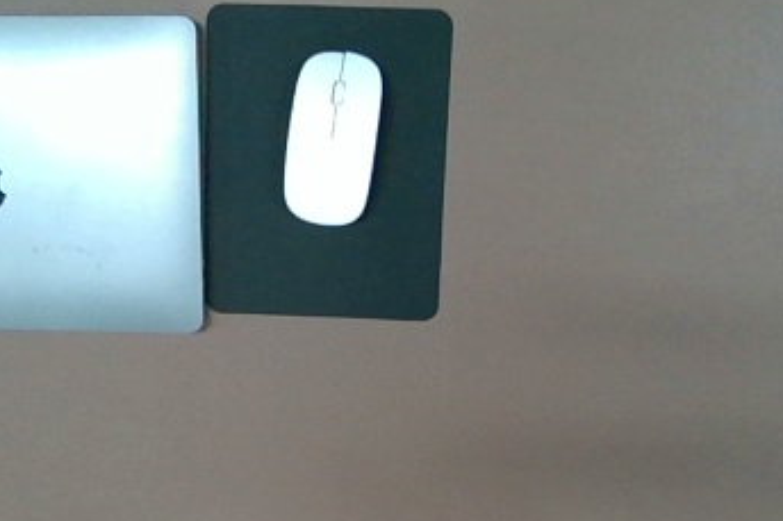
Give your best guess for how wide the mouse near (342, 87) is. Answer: About 6 cm.
